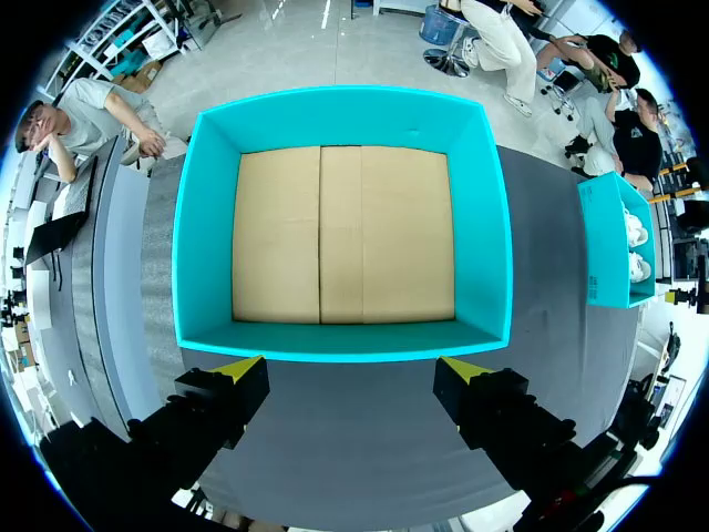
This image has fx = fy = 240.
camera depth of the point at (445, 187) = 34.6 centimetres
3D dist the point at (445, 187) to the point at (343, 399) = 38.6 centimetres
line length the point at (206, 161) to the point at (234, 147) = 8.8 centimetres
